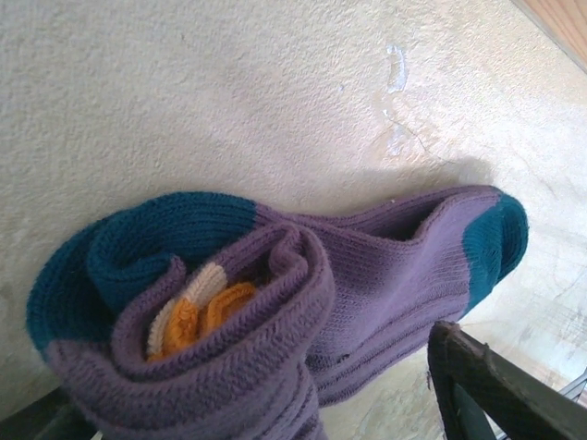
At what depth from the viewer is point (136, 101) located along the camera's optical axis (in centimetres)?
7.4

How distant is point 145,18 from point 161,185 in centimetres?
3.4

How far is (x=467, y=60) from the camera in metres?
0.130

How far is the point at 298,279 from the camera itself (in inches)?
3.02

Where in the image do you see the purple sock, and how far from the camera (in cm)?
[367, 266], 10.9 cm

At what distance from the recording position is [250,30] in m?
0.082

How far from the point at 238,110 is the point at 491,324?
229 millimetres

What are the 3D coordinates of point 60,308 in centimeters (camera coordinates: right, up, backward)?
(-4.7, -1.8, -7.2)

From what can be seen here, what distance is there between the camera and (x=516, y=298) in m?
0.248

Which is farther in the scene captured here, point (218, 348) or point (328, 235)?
point (328, 235)

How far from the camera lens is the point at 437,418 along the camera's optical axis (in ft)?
0.791

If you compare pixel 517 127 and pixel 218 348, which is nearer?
pixel 218 348

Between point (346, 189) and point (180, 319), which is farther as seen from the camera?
point (346, 189)

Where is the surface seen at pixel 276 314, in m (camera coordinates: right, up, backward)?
(-0.003, -0.018, -0.070)

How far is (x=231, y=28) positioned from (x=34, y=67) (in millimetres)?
40

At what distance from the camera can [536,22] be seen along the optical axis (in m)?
0.143

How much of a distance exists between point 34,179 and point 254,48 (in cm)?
5.5

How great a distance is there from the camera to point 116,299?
75mm
